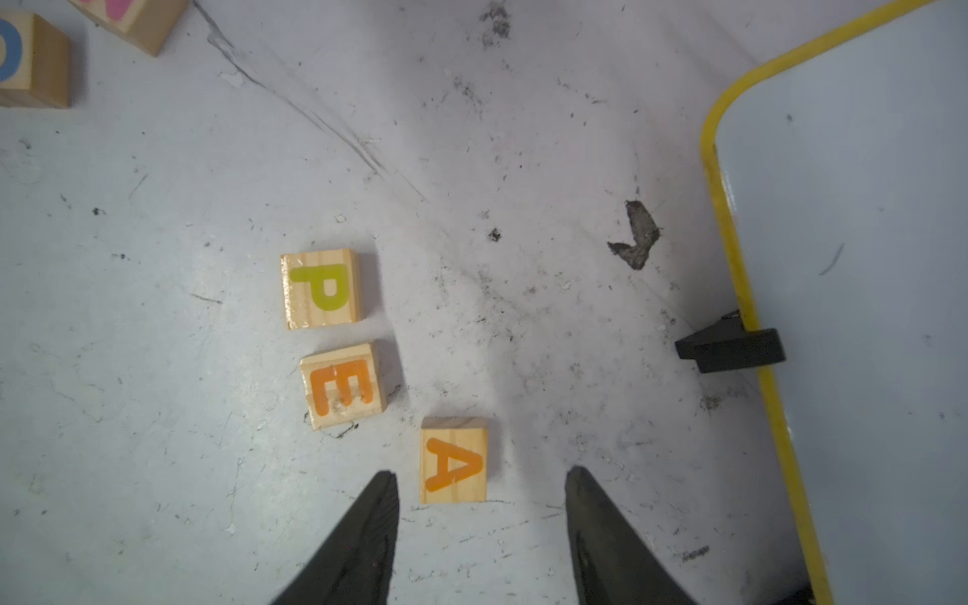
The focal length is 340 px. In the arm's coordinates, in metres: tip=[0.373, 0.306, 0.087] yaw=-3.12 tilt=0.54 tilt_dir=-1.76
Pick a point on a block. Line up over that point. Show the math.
Block: at (455, 460)
Spot straight below the gripper: (464, 427)
Error right in the image ≈ -0.004 m
Error up in the image ≈ -0.014 m
Image right, in the arm's axes = (cos(yaw), sin(yaw)) = (cos(-3.12), sin(-3.12)) = (-1.000, -0.022)
Image up, in the arm's axes = (-sin(yaw), cos(yaw)) = (0.022, -1.000)
Move = error right × image right + error up × image up = -0.004 × (-1.000, -0.022) + (-0.014) × (0.022, -1.000) = (0.004, 0.014) m
Target = tip + move = (0.373, 0.306) + (0.004, 0.014) = (0.377, 0.320) m
Distance to move = √(0.004² + 0.014²) = 0.015 m
Lined up already (within 0.02 m)? 0.015 < 0.02, so yes
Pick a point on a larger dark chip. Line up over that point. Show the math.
Larger dark chip: at (636, 235)
Spot straight below the gripper: (464, 427)
Error right in the image ≈ 0.087 m
Error up in the image ≈ 0.084 m
Image right, in the arm's axes = (cos(yaw), sin(yaw)) = (cos(-3.12), sin(-3.12)) = (-1.000, -0.022)
Image up, in the arm's axes = (-sin(yaw), cos(yaw)) = (0.022, -1.000)
Move = error right × image right + error up × image up = 0.087 × (-1.000, -0.022) + 0.084 × (0.022, -1.000) = (-0.085, -0.086) m
Target = tip + move = (0.373, 0.306) + (-0.085, -0.086) = (0.288, 0.220) m
Distance to move = √((-0.085)² + (-0.086)²) = 0.121 m
Lined up already (within 0.02 m)? 0.121 ≥ 0.02, so no
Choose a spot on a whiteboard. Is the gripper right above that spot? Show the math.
Whiteboard: at (863, 263)
Spot straight below the gripper: (464, 427)
Error right in the image ≈ 0.150 m
Error up in the image ≈ 0.065 m
Image right, in the arm's axes = (cos(yaw), sin(yaw)) = (cos(-3.12), sin(-3.12)) = (-1.000, -0.022)
Image up, in the arm's axes = (-sin(yaw), cos(yaw)) = (0.022, -1.000)
Move = error right × image right + error up × image up = 0.150 × (-1.000, -0.022) + 0.065 × (0.022, -1.000) = (-0.149, -0.068) m
Target = tip + move = (0.373, 0.306) + (-0.149, -0.068) = (0.224, 0.238) m
Distance to move = √((-0.149)² + (-0.068)²) = 0.164 m
Lined up (within 0.02 m)? 0.164 ≥ 0.02, so no
